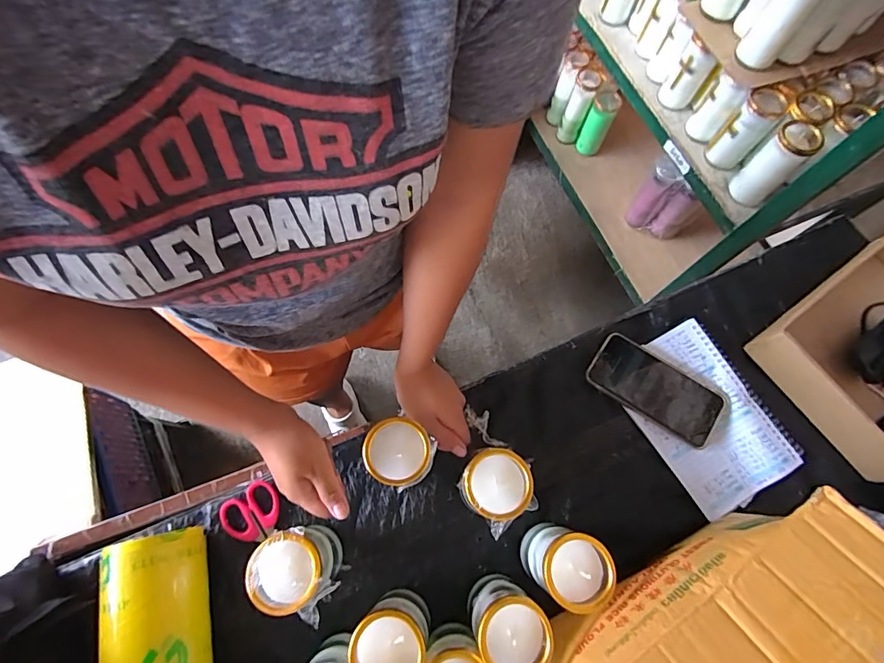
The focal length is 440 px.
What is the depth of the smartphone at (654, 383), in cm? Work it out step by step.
Opposite edges: (596, 353), (713, 426)
Actual size across the line of sight ≈ 17.4 cm
Apparent size = √((713 − 596)² + (426 − 353)²) = 138 px
Depth = focal length × actual size / apparent size = 440 × 17.4 / 138 = 55.5 cm
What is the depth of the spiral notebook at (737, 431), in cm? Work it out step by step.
Opposite edges: (646, 343), (758, 492)
Actual size across the line of sight ≈ 23.2 cm
Apparent size = √((758 − 646)² + (492 − 343)²) = 186 px
Depth = focal length × actual size / apparent size = 440 × 23.2 / 186 = 54.9 cm
